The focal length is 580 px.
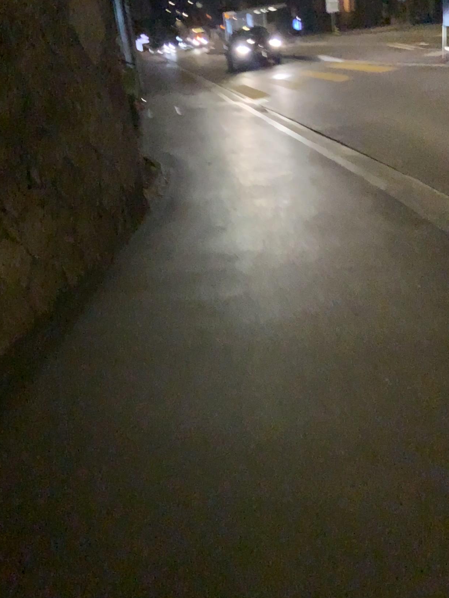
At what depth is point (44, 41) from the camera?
11.4ft

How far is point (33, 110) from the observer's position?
335cm

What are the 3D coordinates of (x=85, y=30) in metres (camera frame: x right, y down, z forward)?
(-0.99, -1.92, 4.07)

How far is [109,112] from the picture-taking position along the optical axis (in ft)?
14.8

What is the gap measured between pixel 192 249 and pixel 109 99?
1.43 meters

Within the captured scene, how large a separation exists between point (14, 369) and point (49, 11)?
2.26 meters

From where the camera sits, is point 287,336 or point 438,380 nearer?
point 438,380

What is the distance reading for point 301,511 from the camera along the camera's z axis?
6.09 feet

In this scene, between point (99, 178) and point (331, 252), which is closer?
point (331, 252)

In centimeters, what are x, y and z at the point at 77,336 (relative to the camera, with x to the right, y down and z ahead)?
(-79, 20, 311)

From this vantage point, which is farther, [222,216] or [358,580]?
[222,216]

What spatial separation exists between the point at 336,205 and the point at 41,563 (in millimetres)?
3656

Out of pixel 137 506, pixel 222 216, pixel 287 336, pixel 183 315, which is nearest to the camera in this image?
pixel 137 506

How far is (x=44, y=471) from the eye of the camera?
2.15 meters

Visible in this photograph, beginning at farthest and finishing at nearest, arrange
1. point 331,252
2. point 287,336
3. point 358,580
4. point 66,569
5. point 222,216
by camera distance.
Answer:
point 222,216 → point 331,252 → point 287,336 → point 66,569 → point 358,580

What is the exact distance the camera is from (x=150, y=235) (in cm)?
457

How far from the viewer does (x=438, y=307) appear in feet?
9.83

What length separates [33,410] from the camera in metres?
2.51

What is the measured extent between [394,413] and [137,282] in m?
1.98

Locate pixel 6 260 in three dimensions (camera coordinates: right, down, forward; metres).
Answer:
(-1.15, -0.20, 3.05)

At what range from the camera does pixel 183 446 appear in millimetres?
2189

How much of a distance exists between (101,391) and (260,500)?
977 mm

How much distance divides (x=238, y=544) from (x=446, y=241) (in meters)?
2.75
